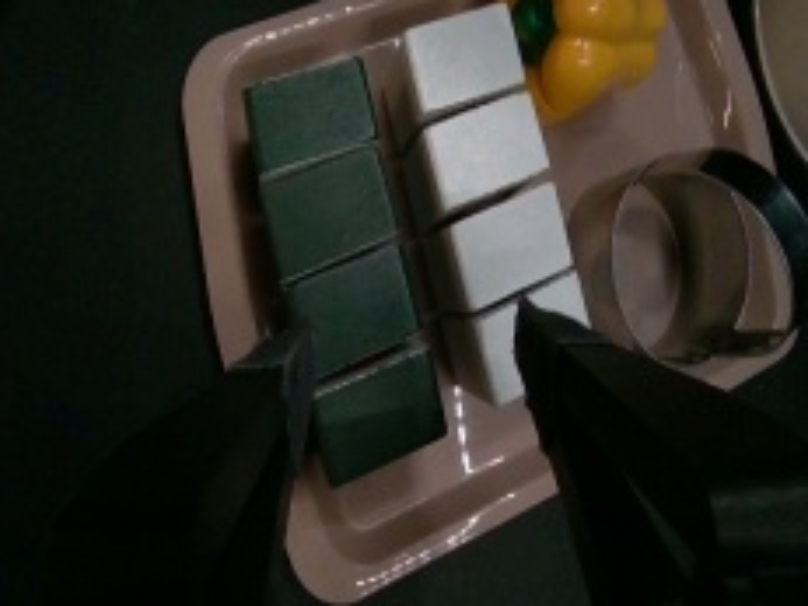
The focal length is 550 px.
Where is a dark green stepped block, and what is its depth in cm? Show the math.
Position in the image: (393, 408)
Edge pixels: (320, 441), (435, 390)
Size in pixels = sqrt((435 - 320)**2 + (441 - 390)**2) = 126 px
Physical size ~ 3.4 cm
Distance = focal length * physical size / size in pixels = 550 * 3.4 / 126 = 14.8 cm
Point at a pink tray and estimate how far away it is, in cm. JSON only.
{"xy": [348, 541], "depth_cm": 18.2}
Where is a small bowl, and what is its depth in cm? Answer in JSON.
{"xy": [795, 1], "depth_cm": 19.8}
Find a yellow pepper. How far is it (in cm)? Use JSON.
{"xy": [589, 22], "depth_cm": 15.8}
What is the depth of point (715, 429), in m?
0.08
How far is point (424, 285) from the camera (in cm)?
18.0
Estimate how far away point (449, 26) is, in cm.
15.7
